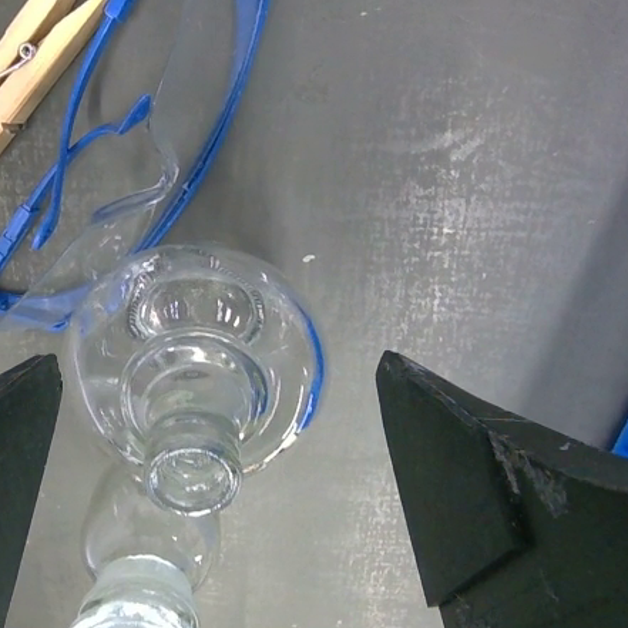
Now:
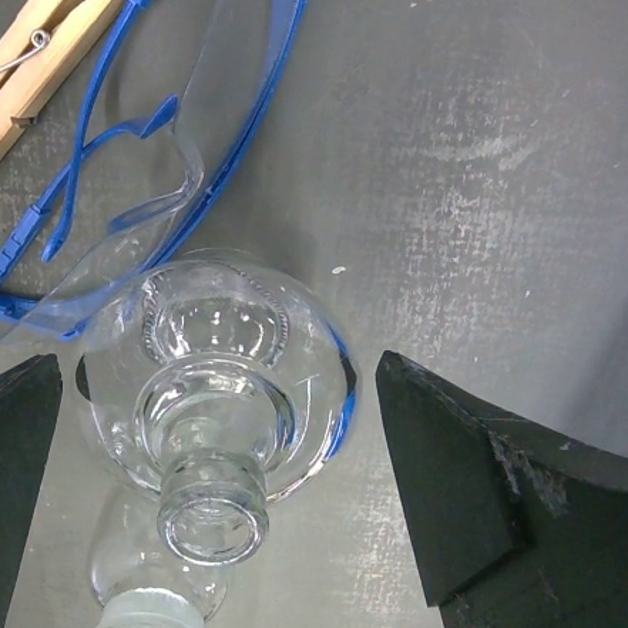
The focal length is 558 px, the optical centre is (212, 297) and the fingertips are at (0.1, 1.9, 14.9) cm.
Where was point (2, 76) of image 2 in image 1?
out of view
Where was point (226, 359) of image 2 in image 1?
[204, 333]
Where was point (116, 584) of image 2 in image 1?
[109, 555]
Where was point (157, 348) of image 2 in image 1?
[140, 326]
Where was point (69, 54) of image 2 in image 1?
[53, 65]
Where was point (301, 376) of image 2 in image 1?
[273, 351]
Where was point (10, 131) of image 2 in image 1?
[1, 136]
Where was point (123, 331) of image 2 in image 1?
[108, 312]
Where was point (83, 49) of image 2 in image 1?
[66, 59]
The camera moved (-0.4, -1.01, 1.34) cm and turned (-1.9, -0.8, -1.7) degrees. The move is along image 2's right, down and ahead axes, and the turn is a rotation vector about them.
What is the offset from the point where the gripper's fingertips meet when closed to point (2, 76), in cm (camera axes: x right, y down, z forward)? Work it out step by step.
Match in image 1: out of view, so can't triangulate
Depth ≈ 14.8 cm
Right of the camera = (x − centre x) × depth / focal length = (2 − 212) × 14.8 / 558 = -5.6 cm
Down from the camera = (y − centre y) × depth / focal length = (76 − 297) × 14.8 / 558 = -5.9 cm
From the fingertips = (right, down, depth) − fingertips = (-5.6, -5.9, 14.8) − (0.1, 1.9, 14.9) = (-5.7, -7.8, -0.1) cm
Between the fingers? no
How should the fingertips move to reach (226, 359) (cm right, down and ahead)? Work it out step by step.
Match in image 1: (204, 333)
Lens distortion: small
With the camera's turn undone = (204, 333) rotated by (1.9, 0.8, 1.7) degrees = (211, 314)
Parallax in y = 314 − 359 = -45 px
Pixels from centre = 314 − 297 = 17 px
Depth = (focal length × move down − pixels from centre × move ahead) / parallax = (558 × (-1.01) − 17 × 1.34) / (-45) = (-563.58 − 22.78) / (-45) = -586.36 / (-45) = 13.0 cm
Right of the camera = (x − centre x) × depth / focal length = (226 − 212) × 13.0 / 558 = 0.3 cm
Down from the camera = (y − centre y) × depth / focal length = (359 − 297) × 13.0 / 558 = 1.4 cm
From the fingertips = (right, down, depth) − fingertips = (0.3, 1.4, 13.0) − (0.1, 1.9, 14.9) = (0.2, -0.5, -1.9) cm
Between the fingers? maybe
